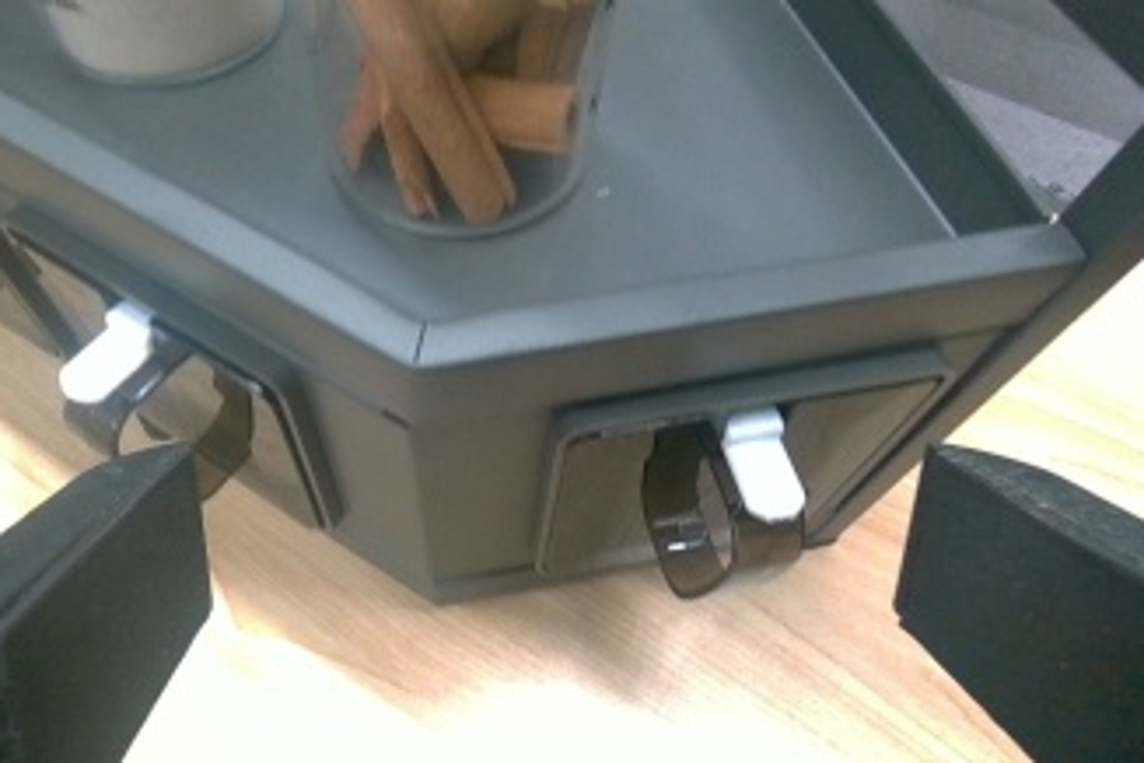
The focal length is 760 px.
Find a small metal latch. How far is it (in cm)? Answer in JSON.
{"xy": [757, 456], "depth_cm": 14.6}
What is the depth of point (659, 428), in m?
0.14
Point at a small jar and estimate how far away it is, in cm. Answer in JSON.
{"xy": [456, 78], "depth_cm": 12.7}
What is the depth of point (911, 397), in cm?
15.2
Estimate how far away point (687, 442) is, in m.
0.16
